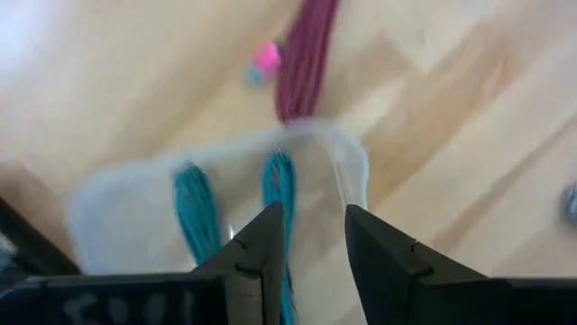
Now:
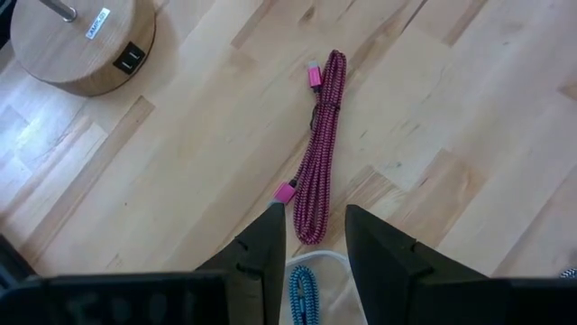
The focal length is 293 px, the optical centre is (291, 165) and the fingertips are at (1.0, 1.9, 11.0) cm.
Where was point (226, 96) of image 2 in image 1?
out of view
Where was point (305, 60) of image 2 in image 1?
out of view
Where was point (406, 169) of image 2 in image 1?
[429, 40]
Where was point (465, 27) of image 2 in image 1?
out of view
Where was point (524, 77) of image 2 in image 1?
out of view
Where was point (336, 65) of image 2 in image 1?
out of view
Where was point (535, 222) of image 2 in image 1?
[566, 129]
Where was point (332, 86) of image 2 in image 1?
out of view
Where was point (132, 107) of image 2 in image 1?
out of view
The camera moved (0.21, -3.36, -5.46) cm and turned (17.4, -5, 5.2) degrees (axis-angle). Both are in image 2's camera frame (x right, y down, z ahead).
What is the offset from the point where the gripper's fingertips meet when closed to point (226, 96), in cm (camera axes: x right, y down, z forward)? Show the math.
Same point in image 1: out of view, so can't triangulate
Depth by eye ≈ 28.2 cm
Right of the camera = (x - centre x) × depth / focal length = (226 - 291) × 28.2 / 293 = -6.3 cm
Down from the camera = (y - centre y) × depth / focal length = (96 - 165) × 28.2 / 293 = -6.6 cm
Offset = (right, down, depth) - fingertips = (-6.3, -6.6, 28.2) - (1.0, 1.9, 11.0) = (-7.3, -8.5, 17.2) cm
Would closing now pinch that exact spot? no
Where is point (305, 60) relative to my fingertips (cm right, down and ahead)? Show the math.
Same point in image 1: out of view, so can't triangulate
Depth by eye ≈ 27.6 cm
Right of the camera = (x - centre x) × depth / focal length = (305 - 291) × 27.6 / 293 = 1.3 cm
Down from the camera = (y - centre y) × depth / focal length = (60 - 165) × 27.6 / 293 = -9.9 cm
Offset = (right, down, depth) - fingertips = (1.3, -9.9, 27.6) - (1.0, 1.9, 11.0) = (0.3, -11.8, 16.6) cm
Would closing now pinch that exact spot? no
